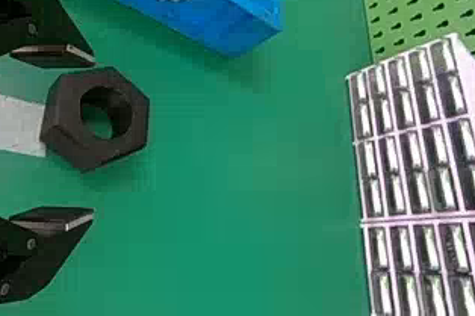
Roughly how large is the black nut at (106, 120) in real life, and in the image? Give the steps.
Actual span ~ 8.9 cm
Edges: (43, 120), (147, 120)
Span in the image = 147 - 43 = 104 px
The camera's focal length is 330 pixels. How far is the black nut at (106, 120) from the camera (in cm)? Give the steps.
Distance from the camera = focal length * actual span / span in the image = 330 * 8.9 / 104 = 28.2 cm
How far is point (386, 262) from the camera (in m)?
0.586
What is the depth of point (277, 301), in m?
0.448
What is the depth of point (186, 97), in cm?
42.7
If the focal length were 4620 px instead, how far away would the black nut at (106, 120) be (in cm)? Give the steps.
Distance from the camera = focal length * actual span / span in the image = 4620 * 8.9 / 104 = 395.4 cm
